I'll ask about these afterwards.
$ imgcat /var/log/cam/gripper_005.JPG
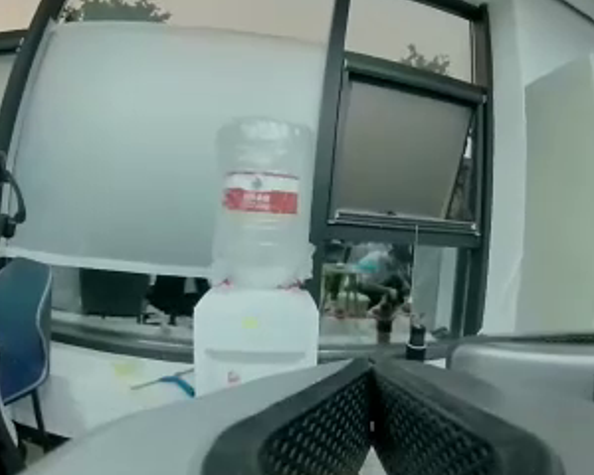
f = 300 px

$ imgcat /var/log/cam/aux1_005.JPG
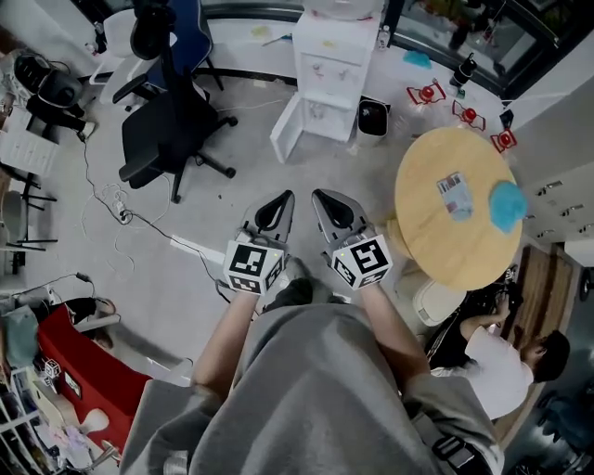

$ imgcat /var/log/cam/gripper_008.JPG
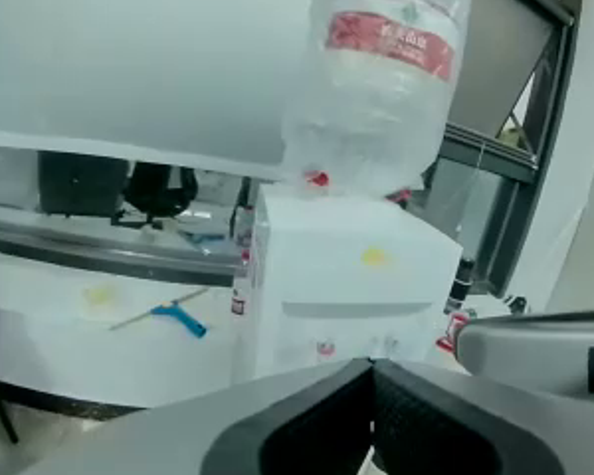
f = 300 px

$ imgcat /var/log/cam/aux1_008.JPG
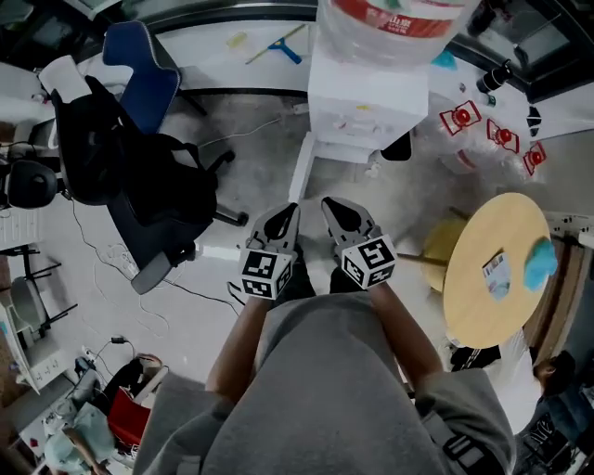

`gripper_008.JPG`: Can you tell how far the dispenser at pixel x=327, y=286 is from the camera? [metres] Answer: approx. 0.40m
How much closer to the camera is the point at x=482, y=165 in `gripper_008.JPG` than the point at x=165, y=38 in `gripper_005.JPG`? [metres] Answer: 0.33m
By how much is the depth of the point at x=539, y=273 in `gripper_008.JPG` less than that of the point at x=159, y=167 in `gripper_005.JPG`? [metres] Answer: 0.32m
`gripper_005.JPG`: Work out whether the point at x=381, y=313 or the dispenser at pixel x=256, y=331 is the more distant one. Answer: the point at x=381, y=313
